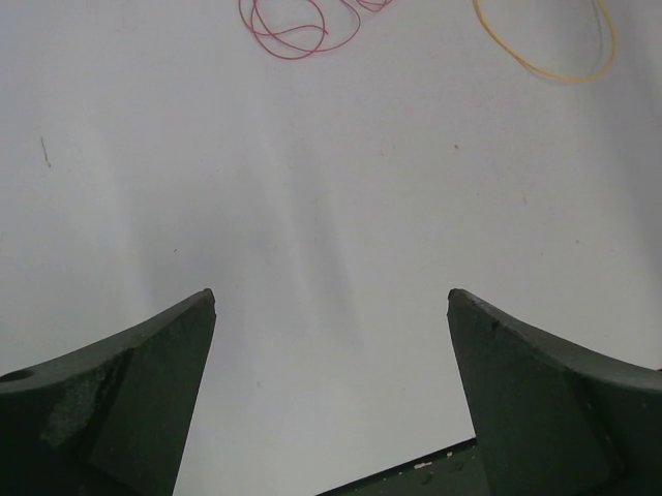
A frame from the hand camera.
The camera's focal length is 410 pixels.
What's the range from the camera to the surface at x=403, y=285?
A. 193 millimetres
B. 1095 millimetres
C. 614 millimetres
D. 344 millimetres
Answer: D
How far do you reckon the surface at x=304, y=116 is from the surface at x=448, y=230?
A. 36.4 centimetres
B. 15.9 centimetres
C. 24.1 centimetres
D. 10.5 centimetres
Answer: B
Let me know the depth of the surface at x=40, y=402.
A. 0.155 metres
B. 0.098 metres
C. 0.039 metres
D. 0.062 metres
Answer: D
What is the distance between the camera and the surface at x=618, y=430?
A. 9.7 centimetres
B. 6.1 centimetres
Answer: B
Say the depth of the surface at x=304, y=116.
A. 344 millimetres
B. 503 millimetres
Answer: A
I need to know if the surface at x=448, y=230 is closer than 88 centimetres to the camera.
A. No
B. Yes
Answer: B
